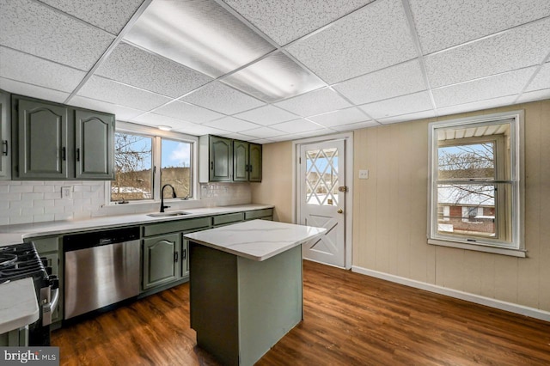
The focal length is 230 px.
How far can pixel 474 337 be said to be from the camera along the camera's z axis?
6.73 feet

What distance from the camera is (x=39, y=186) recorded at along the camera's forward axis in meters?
2.54

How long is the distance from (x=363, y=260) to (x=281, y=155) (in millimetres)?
2320

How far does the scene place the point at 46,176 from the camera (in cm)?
233

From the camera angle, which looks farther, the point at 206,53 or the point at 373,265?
the point at 373,265

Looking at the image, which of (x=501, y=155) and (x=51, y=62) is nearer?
(x=51, y=62)

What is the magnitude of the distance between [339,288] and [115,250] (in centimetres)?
267

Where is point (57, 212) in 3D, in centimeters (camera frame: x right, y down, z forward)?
(-248, 34, 265)

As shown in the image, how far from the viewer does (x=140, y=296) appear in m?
2.73

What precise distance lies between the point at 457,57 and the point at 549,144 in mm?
1723

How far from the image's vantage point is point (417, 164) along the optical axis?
9.95 ft

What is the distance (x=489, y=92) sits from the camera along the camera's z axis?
6.93ft

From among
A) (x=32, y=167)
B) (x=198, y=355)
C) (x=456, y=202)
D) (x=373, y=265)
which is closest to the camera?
(x=198, y=355)

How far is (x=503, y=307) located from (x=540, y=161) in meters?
1.57

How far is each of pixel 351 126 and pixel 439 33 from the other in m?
2.05

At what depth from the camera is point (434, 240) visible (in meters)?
2.89

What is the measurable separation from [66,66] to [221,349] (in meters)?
2.33

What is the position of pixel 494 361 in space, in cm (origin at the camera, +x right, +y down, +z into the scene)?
(167, 136, 177)

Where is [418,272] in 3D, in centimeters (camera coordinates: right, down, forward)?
(187, 116, 301)

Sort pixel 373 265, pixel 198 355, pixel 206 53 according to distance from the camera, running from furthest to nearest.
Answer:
pixel 373 265 > pixel 198 355 > pixel 206 53

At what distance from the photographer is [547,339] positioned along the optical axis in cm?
201

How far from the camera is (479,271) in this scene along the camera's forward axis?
262 cm

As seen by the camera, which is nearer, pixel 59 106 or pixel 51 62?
pixel 51 62
